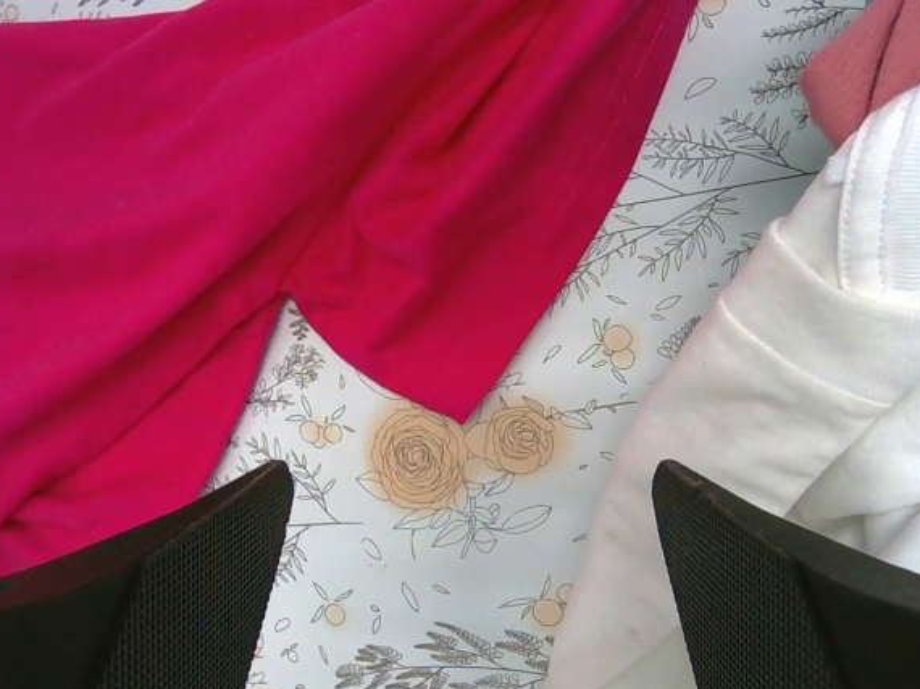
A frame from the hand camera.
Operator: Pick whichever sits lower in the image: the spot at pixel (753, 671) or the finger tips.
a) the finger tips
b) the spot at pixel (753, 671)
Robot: b
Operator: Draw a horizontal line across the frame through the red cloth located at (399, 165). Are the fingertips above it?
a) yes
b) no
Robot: b
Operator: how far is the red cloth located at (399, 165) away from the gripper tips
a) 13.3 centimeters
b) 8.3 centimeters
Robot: a
